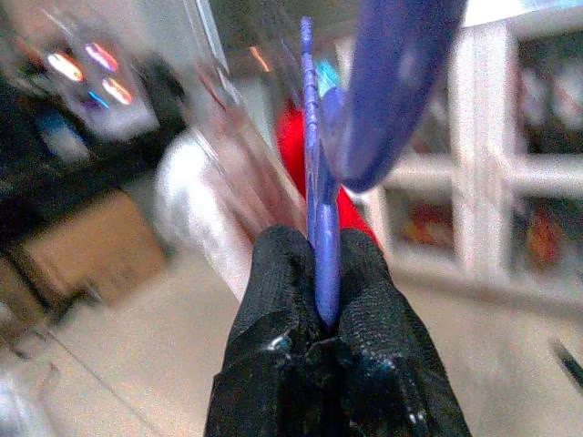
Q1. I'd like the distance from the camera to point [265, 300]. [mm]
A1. About 66 mm

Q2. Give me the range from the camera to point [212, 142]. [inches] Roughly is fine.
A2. About 22 in

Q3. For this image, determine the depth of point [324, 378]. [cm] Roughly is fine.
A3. About 6 cm

